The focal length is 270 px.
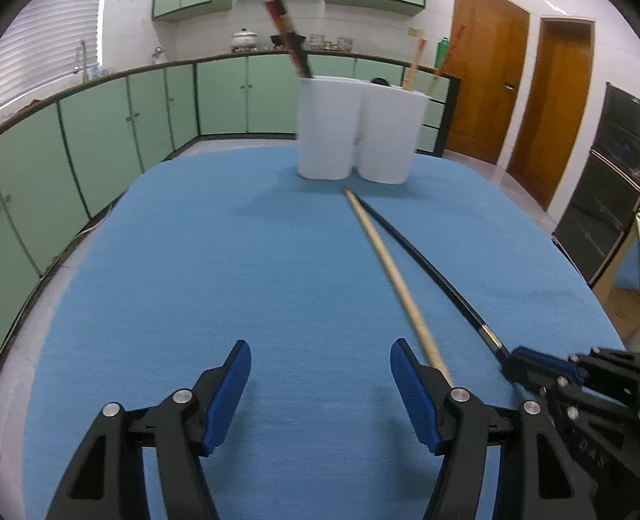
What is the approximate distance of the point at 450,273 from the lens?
0.652 ft

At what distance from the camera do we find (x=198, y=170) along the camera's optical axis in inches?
12.37

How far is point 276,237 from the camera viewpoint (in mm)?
216

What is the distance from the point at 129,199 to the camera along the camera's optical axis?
260mm

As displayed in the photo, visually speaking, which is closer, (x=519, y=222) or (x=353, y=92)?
(x=353, y=92)

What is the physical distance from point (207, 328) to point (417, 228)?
201 millimetres

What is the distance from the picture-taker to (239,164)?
329 mm

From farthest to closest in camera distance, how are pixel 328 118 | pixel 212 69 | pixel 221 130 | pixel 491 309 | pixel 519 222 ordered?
pixel 221 130, pixel 212 69, pixel 519 222, pixel 328 118, pixel 491 309

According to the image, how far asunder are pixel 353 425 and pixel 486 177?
2468 mm

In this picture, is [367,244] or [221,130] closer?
[367,244]

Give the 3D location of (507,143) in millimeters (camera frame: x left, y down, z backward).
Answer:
(-1997, -1288, -2107)

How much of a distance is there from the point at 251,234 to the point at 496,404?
22.1 cm

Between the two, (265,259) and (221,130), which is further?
(221,130)

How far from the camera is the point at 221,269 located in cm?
18.5

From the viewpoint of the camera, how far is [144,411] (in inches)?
2.51

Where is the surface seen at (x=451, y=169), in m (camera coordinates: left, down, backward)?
(-0.227, -0.161, -0.401)

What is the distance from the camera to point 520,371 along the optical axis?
0.383 ft

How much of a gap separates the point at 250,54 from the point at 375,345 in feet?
7.21

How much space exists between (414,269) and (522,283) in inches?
4.73

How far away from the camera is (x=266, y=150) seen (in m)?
0.38

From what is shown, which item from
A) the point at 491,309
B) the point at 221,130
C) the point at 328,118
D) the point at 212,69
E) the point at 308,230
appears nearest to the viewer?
the point at 491,309

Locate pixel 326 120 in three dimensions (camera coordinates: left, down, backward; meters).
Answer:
(-0.006, -0.146, -0.250)

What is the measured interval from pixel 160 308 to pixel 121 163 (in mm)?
1518
